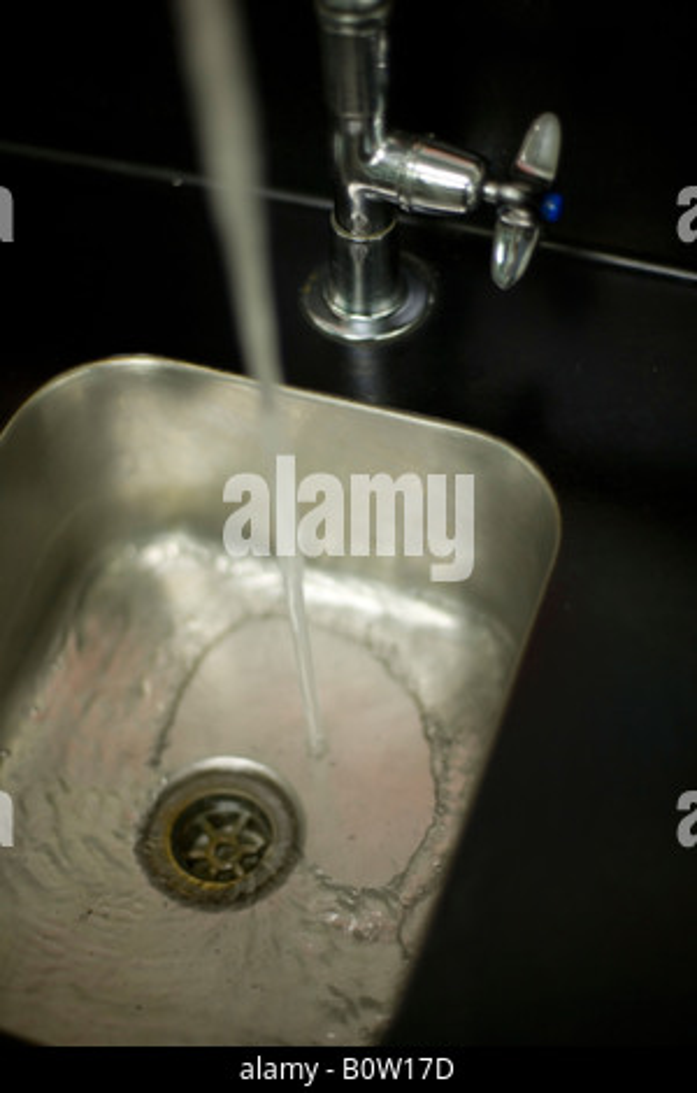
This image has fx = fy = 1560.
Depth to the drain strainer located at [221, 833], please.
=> The drain strainer located at [221, 833] sits about 64.3 cm away.
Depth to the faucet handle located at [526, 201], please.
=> The faucet handle located at [526, 201] sits about 57.1 cm away.
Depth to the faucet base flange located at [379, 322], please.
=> The faucet base flange located at [379, 322] sits about 64.4 cm away.
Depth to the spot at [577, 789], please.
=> The spot at [577, 789] sits about 52.6 cm away.
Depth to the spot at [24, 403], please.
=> The spot at [24, 403] sits about 63.5 cm away.
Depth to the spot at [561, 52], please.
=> The spot at [561, 52] sits about 60.0 cm away.
